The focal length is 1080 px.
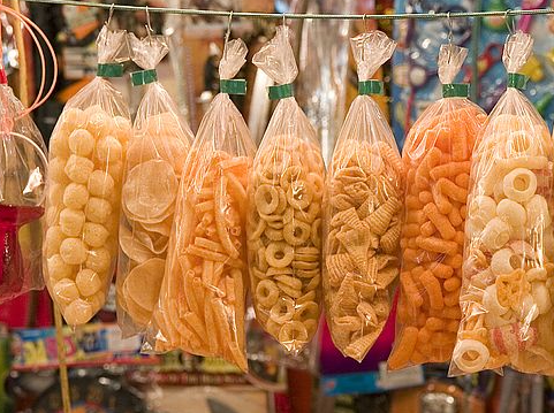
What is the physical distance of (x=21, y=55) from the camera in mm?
1732

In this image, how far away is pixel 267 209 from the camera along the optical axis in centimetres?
153

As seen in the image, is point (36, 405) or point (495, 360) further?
point (36, 405)

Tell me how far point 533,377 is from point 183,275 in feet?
4.69

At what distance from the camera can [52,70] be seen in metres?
2.92

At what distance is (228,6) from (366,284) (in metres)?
1.54

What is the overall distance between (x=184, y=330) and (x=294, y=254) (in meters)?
0.19

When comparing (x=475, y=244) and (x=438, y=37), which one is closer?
(x=475, y=244)

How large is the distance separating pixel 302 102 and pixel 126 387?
0.90m

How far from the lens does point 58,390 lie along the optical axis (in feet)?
9.64

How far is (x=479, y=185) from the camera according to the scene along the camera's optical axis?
1.47 meters

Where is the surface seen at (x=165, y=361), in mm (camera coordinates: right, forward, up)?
(-301, 2900, -418)

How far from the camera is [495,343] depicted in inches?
56.9

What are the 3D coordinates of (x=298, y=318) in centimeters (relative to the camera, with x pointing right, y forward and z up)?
(3, 154, -16)

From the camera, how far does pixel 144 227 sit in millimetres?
1606

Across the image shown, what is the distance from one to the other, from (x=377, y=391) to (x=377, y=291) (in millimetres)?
1324

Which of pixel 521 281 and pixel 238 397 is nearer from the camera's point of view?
pixel 521 281

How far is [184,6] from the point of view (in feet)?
9.62

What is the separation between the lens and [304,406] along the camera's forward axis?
292 centimetres

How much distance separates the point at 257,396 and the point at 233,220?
1.34m

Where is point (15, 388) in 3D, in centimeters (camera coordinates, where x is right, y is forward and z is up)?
(-72, 296, -50)
